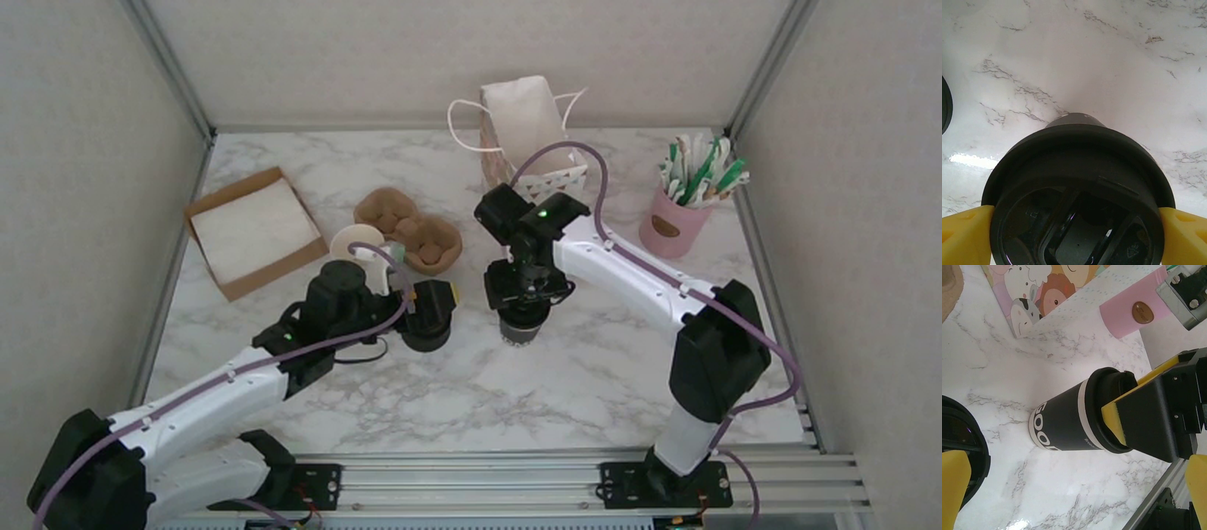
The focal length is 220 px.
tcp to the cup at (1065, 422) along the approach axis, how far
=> Measured along the approach axis, the fingertips are short of the cup at (1065, 422) by 109 millimeters.
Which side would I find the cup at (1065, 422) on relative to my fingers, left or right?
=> With respect to the fingers, the cup at (1065, 422) is located on the left.
